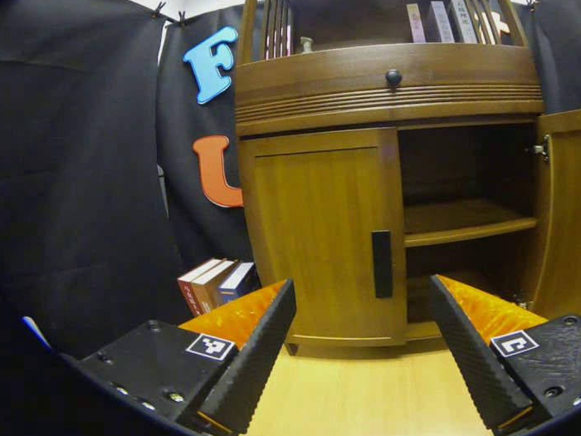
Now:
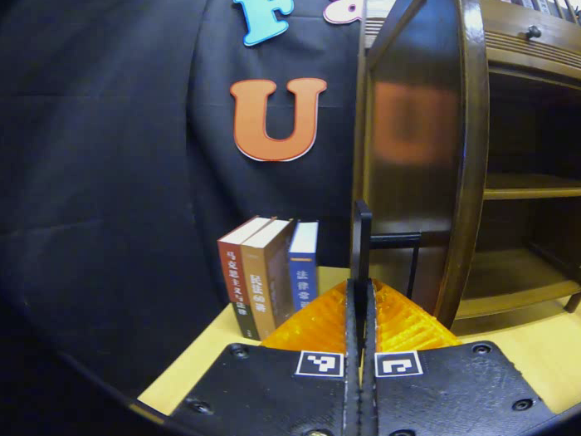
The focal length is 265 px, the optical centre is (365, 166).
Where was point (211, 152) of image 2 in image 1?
[186, 201]
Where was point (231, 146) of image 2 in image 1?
[201, 196]
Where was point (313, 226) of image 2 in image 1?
[249, 266]
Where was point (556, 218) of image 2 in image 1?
[497, 242]
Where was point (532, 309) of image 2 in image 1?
hidden
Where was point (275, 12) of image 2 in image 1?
[218, 68]
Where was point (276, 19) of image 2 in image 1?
[220, 75]
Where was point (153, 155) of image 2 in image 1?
[139, 209]
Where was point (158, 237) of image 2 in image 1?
[154, 274]
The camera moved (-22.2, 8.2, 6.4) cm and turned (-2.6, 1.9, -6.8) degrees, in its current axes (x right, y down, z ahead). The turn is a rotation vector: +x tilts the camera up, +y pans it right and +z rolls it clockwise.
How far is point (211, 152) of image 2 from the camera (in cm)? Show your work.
Match in image 1: (186, 201)
Lens distortion: too large to triangulate
Estimated depth ≈ 75.4 cm
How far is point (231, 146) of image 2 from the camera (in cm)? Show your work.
Match in image 1: (201, 196)
Lens distortion: too large to triangulate
Estimated depth ≈ 76.7 cm
